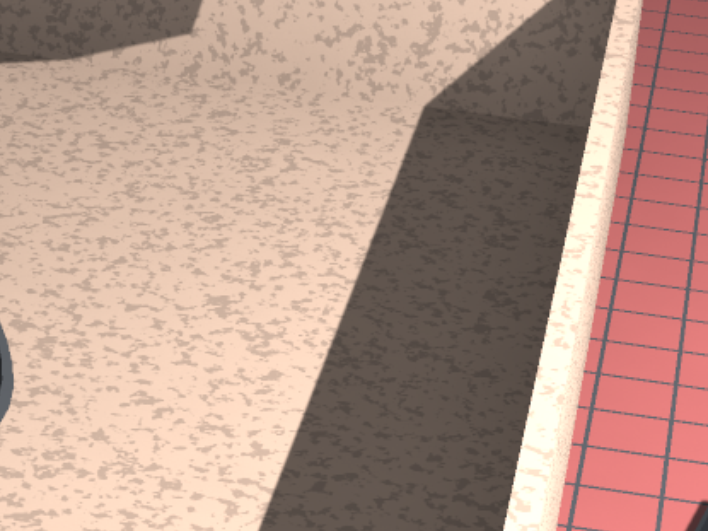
depth order point (x=140, y=347) vs point (x=386, y=43) - farther	point (x=386, y=43)
point (x=11, y=437) ↔ point (x=386, y=43) distance (inches)	11
point (x=638, y=64) vs point (x=335, y=511) farther	point (x=638, y=64)
point (x=140, y=347) ↔ point (x=667, y=46) distance (inches)	14
straight-line distance point (x=77, y=367) to point (x=335, y=511) (inches)	4
point (x=77, y=367) z-depth (inches)	27
point (x=11, y=437) depth estimate (inches)	26
point (x=667, y=46) camera distance (inches)	39
